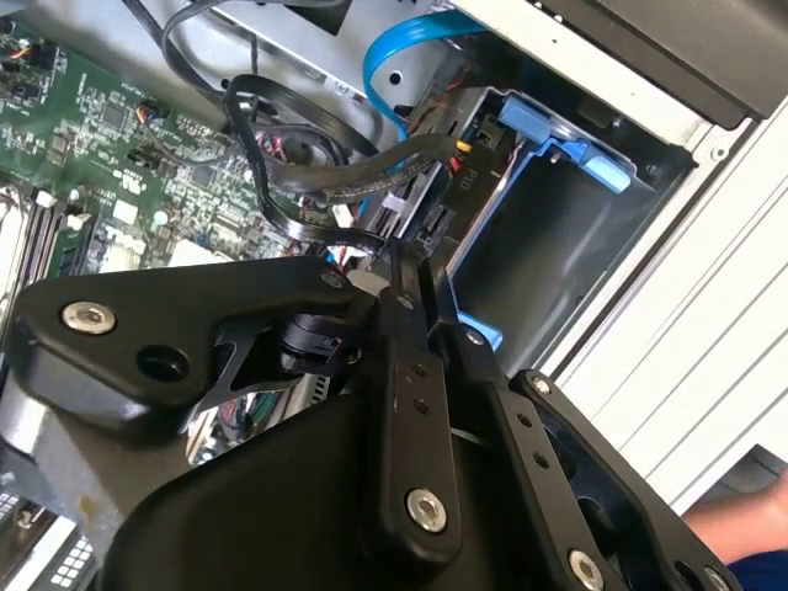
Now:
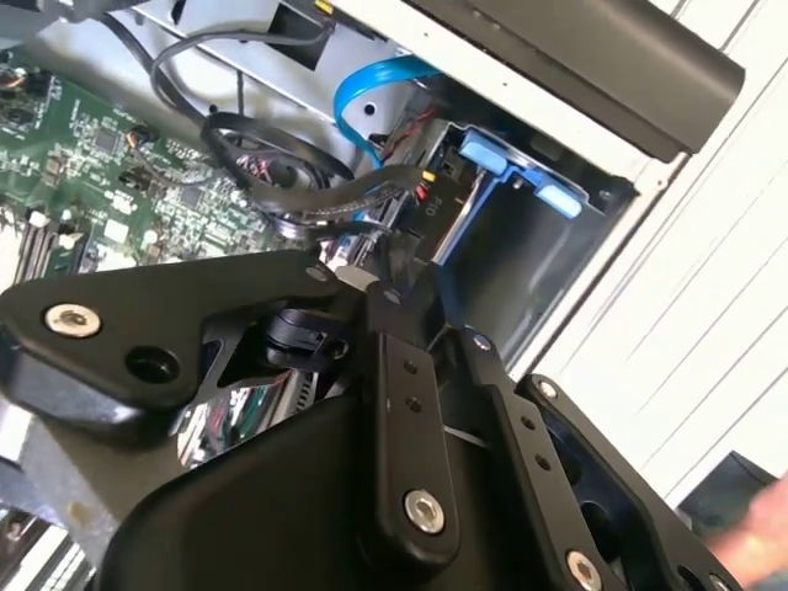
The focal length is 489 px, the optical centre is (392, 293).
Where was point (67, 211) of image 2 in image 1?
[74, 190]
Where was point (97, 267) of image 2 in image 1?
[106, 251]
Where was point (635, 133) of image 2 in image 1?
[697, 96]
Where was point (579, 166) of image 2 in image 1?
[629, 135]
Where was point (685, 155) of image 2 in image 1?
[752, 122]
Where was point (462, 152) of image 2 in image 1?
[501, 119]
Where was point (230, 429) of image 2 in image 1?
[244, 416]
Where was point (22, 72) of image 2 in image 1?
[26, 43]
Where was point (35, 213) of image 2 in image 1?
[41, 193]
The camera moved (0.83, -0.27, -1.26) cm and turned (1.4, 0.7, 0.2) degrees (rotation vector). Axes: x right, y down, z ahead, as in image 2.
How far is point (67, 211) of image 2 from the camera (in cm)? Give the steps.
Same point in image 1: (74, 190)
Lens distortion: small
With the camera's turn undone = (74, 190) rotated by (-1.4, -0.7, -0.2) degrees = (67, 203)
Parallax in y = 203 − 211 = -8 px, too small to triangulate
Estimated depth ≈ 30.9 cm
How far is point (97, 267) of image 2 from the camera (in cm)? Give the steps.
Same point in image 1: (106, 251)
Lens distortion: small
With the camera's turn undone = (106, 251) rotated by (-1.4, -0.7, -0.2) degrees = (98, 264)
Parallax in y = 264 − 267 = -3 px, too small to triangulate
Estimated depth ≈ 33.0 cm
